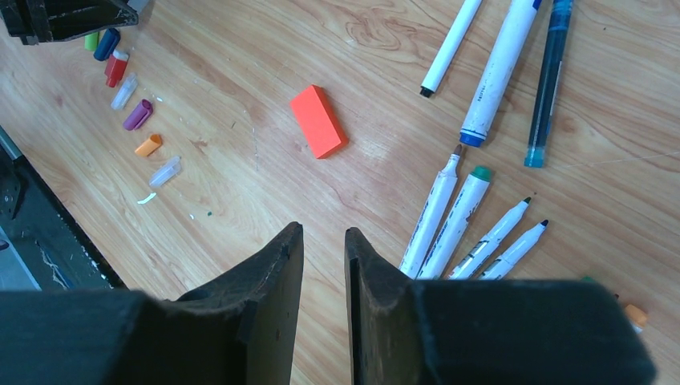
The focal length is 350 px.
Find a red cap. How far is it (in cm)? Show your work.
Position in the image: (116, 64)
Opposite edges: (109, 85), (121, 52)
Span in the image = √((121 − 109)² + (85 − 52)²) = 35 px
Real span ≈ 3.9 cm
Depth = focal length × real span / span in the image = 350 × 3.9 / 35 = 39.0 cm
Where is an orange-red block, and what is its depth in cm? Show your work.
Position in the image: (313, 110)
Opposite edges: (302, 91), (333, 152)
Span in the image = √((333 − 302)² + (152 − 91)²) = 68 px
Real span ≈ 5.2 cm
Depth = focal length × real span / span in the image = 350 × 5.2 / 68 = 26.8 cm
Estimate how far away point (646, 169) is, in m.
0.179
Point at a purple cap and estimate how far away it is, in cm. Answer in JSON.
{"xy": [143, 111], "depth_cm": 35.0}
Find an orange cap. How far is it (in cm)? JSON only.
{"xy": [151, 143], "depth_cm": 34.8}
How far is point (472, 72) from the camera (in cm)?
21.5
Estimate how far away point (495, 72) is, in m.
0.196
